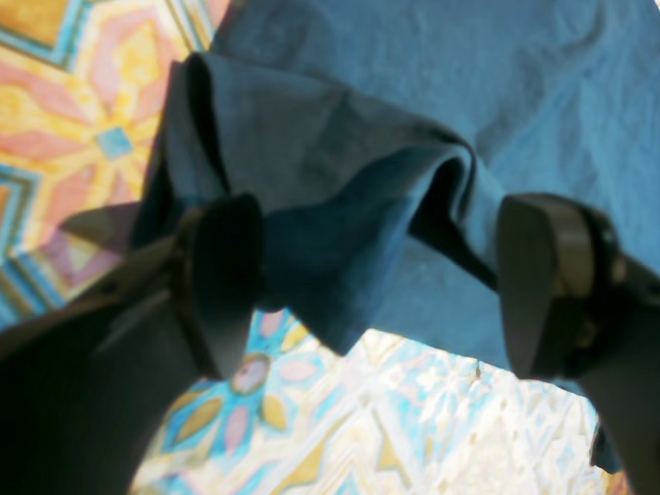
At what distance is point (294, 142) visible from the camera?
0.14 m

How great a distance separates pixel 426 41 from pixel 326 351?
0.15 metres

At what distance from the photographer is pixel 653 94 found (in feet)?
1.16

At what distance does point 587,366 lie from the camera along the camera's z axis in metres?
0.08

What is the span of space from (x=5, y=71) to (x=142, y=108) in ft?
0.10

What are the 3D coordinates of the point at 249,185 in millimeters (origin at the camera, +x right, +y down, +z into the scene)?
(-24, -19, 139)

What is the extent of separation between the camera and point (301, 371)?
178 millimetres

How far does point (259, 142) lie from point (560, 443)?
33.3cm

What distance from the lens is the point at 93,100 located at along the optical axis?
130mm

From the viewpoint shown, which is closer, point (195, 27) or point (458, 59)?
point (195, 27)

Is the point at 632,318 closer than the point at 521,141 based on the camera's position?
Yes

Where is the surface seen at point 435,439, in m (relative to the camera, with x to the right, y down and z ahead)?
(0.058, 0.105, 0.232)

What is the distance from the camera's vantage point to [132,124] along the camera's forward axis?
0.447 ft

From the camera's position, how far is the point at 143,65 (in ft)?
0.45

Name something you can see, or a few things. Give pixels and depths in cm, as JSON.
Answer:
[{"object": "shirt", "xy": [515, 78], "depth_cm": 23.6}]

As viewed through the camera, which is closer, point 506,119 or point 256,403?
point 256,403

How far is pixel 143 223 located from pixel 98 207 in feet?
0.04

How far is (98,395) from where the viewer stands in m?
0.07
